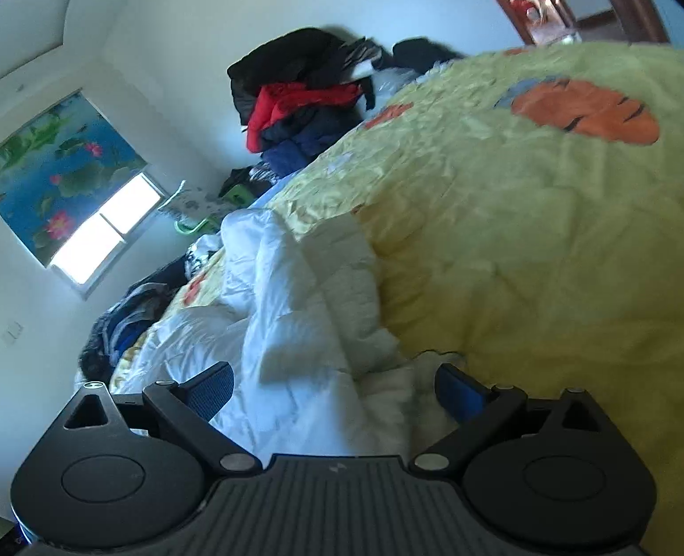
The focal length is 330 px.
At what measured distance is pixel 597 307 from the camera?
0.10m

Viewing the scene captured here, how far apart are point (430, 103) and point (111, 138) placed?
279.5 centimetres

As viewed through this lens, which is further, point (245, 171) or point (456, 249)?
point (245, 171)

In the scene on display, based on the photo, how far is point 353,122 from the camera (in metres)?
1.53

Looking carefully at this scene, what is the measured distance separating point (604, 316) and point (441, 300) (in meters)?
0.09

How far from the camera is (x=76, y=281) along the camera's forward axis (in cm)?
177.7

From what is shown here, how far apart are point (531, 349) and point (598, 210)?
0.274ft

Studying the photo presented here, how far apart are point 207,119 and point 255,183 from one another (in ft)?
2.45

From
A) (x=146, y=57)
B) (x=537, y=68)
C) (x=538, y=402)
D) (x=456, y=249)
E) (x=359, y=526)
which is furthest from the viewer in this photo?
(x=146, y=57)

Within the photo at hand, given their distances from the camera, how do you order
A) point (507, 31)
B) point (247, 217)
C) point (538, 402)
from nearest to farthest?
point (538, 402) < point (247, 217) < point (507, 31)

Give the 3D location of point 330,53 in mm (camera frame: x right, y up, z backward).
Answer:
(-58, 1228, -1504)

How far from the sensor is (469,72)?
0.44 m

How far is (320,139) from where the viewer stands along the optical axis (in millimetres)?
1486

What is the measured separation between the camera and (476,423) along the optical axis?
6.9 centimetres

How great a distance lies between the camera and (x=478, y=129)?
28.3 cm

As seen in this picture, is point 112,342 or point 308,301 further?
point 112,342

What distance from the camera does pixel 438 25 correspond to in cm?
143.7

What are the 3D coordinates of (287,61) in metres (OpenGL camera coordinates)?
(-0.280, 1.138, -1.449)

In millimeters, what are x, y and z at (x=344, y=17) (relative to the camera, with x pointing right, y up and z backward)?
(21, 1593, -1555)

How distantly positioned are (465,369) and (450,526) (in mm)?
101

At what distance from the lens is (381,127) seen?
1.831ft

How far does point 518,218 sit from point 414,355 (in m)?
0.10

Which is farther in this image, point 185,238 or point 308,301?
point 185,238
